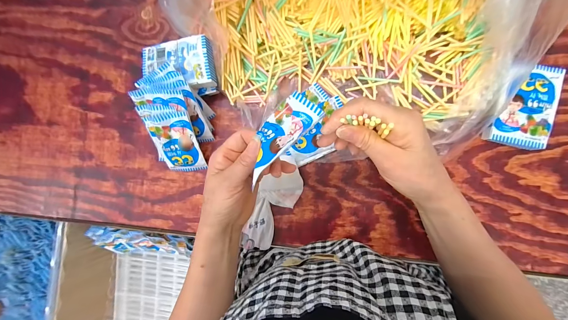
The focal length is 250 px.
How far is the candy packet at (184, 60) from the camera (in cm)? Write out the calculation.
Endpoints: (141, 67), (215, 67)
Real span ≈ 11.3 cm
Span in pixels = 215 − 141 = 74 px
Depth = focal length × real span ÷ span in pixels = 250 × 11.3 ÷ 74 = 38.2 cm
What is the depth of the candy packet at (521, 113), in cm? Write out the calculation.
Endpoints: (537, 64), (516, 147)
Real span ≈ 11.7 cm
Span in pixels = √((537 − 516)² + (147 − 64)²) = 86 px
Depth = focal length × real span ÷ span in pixels = 250 × 11.7 ÷ 86 = 34.0 cm
